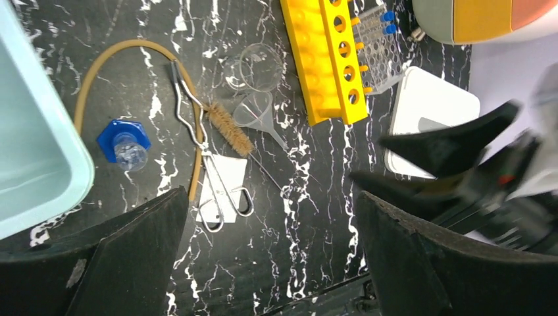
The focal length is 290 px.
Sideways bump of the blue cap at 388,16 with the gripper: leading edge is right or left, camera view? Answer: right
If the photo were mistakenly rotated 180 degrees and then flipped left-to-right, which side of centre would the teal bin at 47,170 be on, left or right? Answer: left
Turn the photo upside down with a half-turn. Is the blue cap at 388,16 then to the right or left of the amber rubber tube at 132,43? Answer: left
